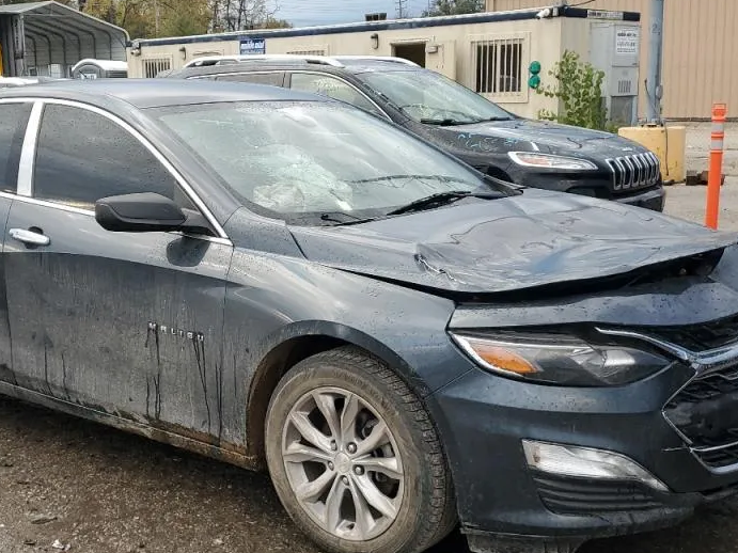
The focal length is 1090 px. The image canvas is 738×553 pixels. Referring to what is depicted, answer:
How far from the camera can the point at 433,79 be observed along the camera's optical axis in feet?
36.2

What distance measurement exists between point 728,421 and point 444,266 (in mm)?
1017

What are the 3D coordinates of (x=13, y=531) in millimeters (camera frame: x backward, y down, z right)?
(-4058, 964, -1346)

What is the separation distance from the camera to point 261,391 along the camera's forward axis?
389 cm

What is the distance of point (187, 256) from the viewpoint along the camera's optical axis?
4.05m

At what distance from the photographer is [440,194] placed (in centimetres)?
456

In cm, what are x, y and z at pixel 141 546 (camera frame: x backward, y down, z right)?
(-393, 98, -83)

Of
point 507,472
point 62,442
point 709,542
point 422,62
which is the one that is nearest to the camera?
point 507,472

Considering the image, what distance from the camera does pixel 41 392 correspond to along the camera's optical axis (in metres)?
4.64

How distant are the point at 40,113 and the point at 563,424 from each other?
2.81 m

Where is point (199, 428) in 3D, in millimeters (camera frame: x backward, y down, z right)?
(-4069, 572, -638)

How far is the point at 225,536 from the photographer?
4.01 metres

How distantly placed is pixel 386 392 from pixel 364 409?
0.54ft

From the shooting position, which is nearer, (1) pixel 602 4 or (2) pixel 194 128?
(2) pixel 194 128

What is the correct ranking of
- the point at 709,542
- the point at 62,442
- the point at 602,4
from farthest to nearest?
the point at 602,4, the point at 62,442, the point at 709,542

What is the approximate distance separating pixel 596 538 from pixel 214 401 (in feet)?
4.73

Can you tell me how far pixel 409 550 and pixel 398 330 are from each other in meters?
0.73

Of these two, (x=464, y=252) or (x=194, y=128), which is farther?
(x=194, y=128)

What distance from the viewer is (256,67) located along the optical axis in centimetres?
1034

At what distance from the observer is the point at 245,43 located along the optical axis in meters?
22.3

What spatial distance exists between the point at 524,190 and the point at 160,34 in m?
69.3

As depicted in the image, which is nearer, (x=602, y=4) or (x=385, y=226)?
(x=385, y=226)

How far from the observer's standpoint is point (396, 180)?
4.60m
